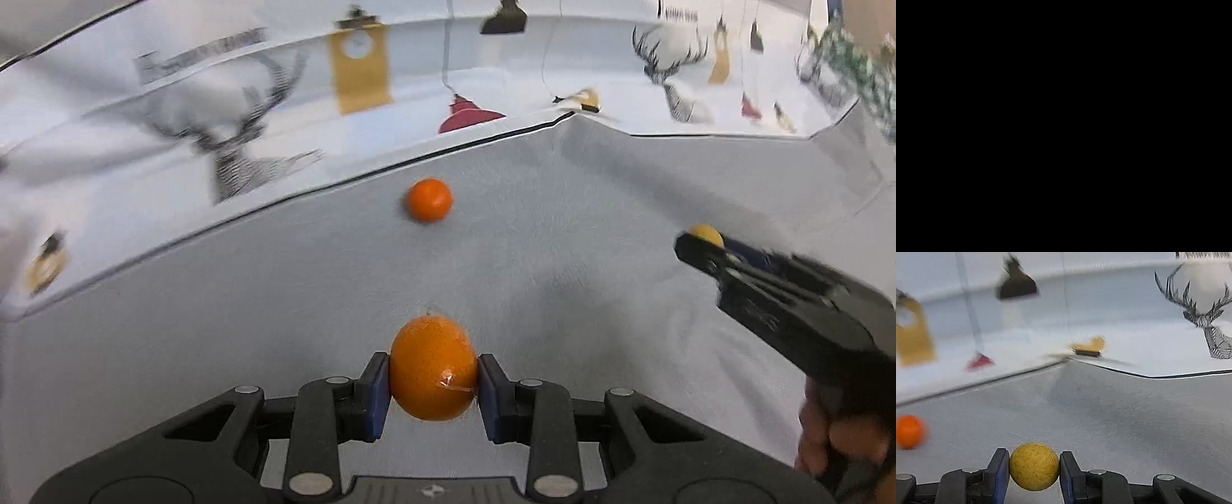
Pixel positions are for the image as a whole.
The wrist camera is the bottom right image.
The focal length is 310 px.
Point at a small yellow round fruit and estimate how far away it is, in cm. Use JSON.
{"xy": [1034, 465], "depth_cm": 12.6}
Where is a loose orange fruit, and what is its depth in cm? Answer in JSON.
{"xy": [907, 432], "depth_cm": 31.2}
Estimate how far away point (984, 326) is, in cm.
44.8
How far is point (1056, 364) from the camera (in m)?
0.369
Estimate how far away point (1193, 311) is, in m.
0.454
